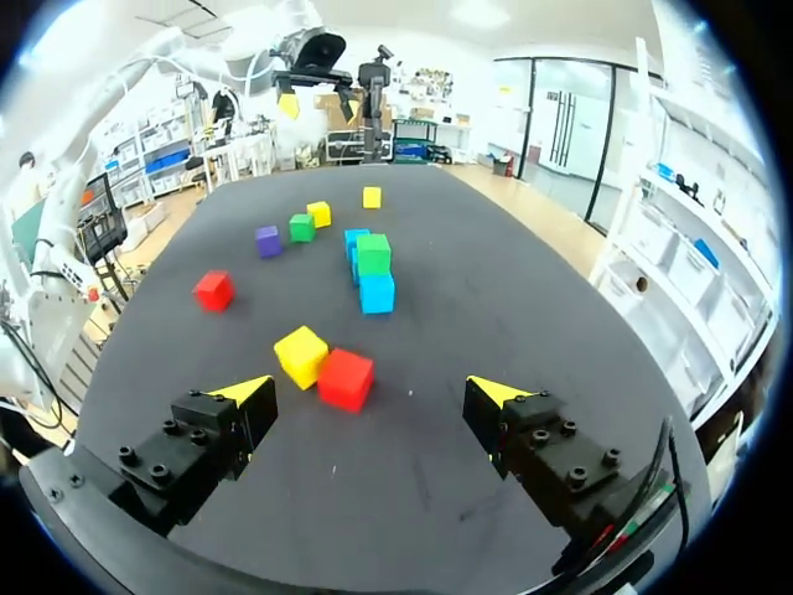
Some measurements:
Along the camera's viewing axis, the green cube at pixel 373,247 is 0.236 m out.
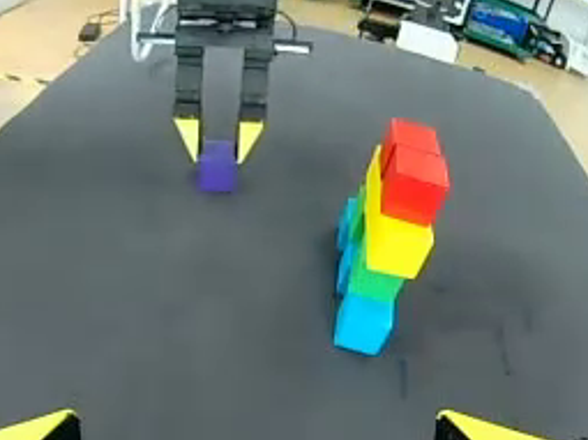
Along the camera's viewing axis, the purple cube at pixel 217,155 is 0.382 m out.
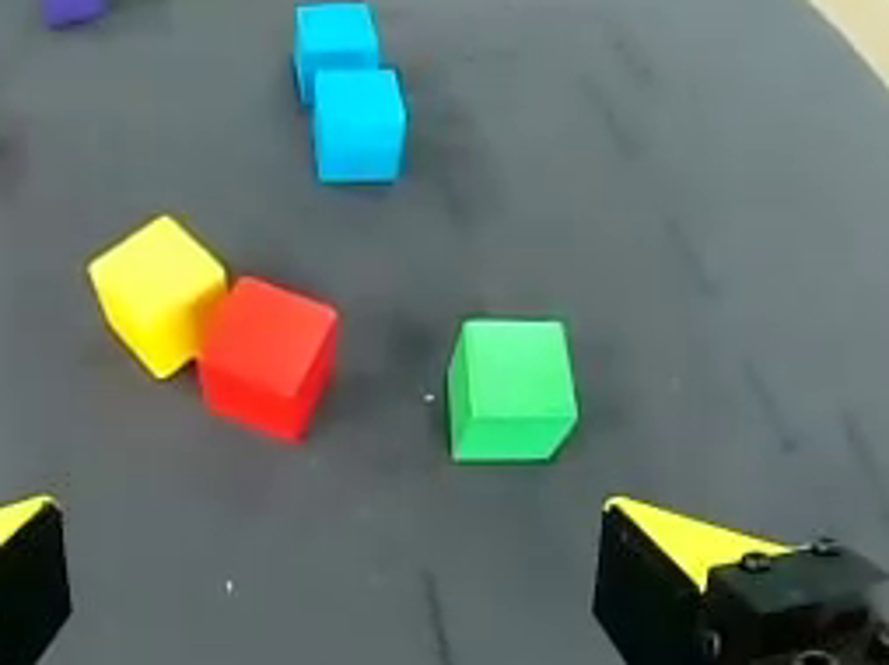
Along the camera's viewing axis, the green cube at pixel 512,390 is 0.190 m out.
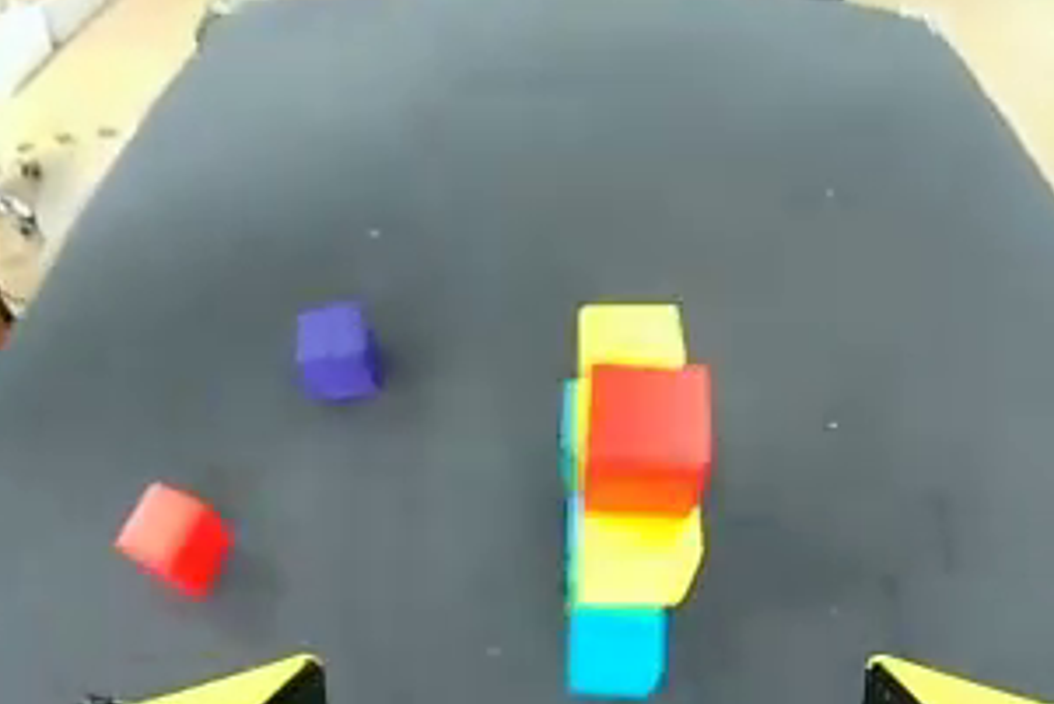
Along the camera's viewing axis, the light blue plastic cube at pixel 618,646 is 0.232 m out.
